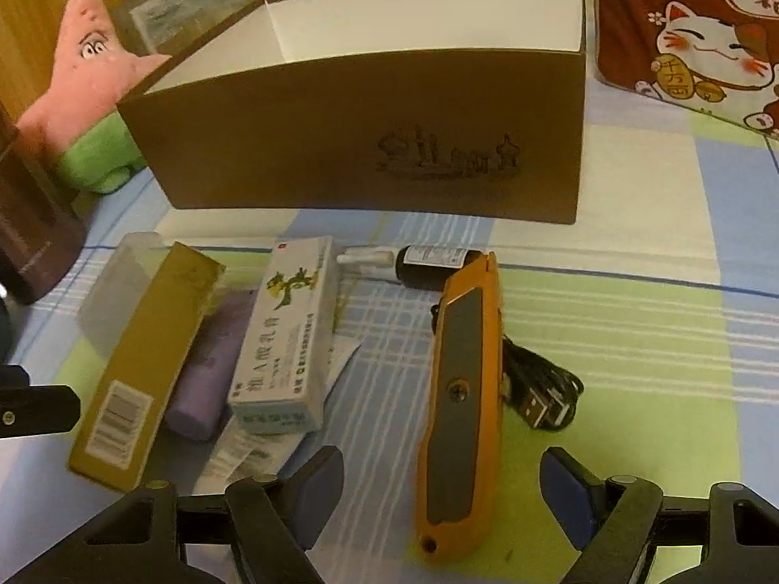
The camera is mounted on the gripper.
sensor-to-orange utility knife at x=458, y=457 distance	19.2 cm.
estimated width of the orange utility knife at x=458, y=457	3.1 cm.
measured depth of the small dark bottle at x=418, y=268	26.8 cm.
